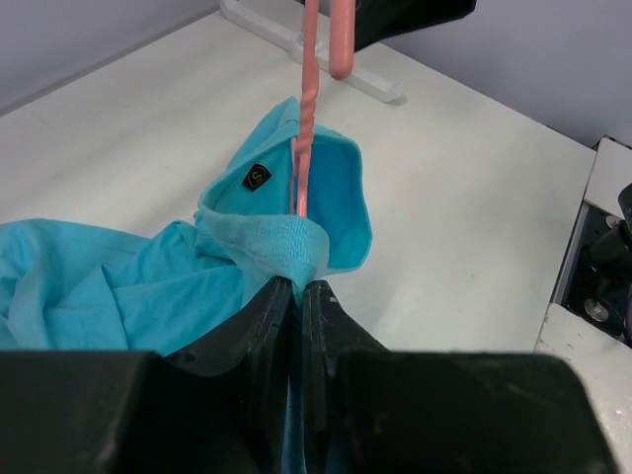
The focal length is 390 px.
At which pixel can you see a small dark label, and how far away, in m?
[257,178], 0.199 m

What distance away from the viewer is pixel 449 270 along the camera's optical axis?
1.526ft

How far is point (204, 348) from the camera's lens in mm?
79

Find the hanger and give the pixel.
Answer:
(305, 118)

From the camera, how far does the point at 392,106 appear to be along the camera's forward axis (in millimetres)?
623

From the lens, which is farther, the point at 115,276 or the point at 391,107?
the point at 391,107

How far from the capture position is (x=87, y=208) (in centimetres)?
43.8

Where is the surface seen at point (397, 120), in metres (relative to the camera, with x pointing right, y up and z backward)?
(0.134, 0.191, -0.604)

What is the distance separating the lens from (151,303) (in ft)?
1.23

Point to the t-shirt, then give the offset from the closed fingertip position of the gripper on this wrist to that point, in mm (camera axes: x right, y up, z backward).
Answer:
(118, 296), offset (-183, -36, -225)

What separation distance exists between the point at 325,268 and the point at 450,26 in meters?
0.71

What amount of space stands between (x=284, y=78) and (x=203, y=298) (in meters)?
0.40

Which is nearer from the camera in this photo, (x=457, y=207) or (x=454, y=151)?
(x=457, y=207)

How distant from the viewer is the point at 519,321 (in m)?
0.44

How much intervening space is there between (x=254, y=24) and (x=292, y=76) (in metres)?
0.14

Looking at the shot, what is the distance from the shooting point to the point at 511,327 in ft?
1.43

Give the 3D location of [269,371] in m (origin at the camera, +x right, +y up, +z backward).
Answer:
(-0.010, -0.029, -0.086)

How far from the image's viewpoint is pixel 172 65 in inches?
23.61

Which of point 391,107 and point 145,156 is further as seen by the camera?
point 391,107

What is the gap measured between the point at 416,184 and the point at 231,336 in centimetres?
48.7
